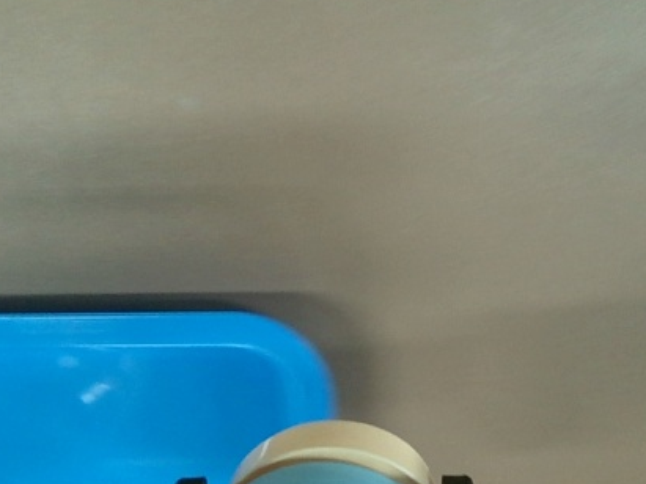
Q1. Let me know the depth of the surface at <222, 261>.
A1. 10.2 in

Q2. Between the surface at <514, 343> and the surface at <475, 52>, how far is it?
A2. 4.7 in

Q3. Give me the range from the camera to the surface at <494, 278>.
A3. 9.8 in

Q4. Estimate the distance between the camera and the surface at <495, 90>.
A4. 9.2 in

